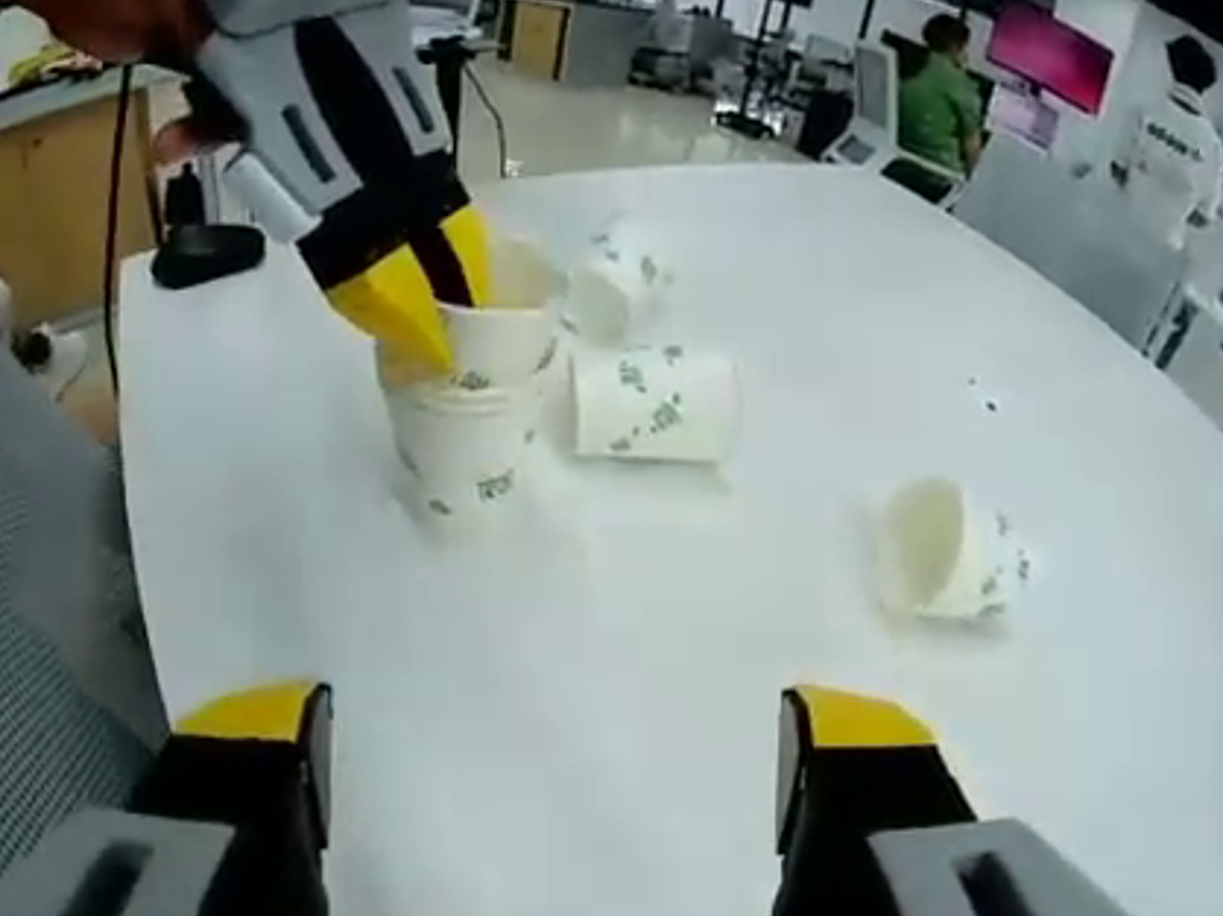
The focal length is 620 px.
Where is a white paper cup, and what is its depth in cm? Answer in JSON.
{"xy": [659, 402], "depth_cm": 29.9}
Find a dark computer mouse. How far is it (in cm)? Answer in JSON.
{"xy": [200, 256], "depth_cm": 42.0}
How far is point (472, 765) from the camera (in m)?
0.199
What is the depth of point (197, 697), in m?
0.197
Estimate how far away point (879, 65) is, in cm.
161.9
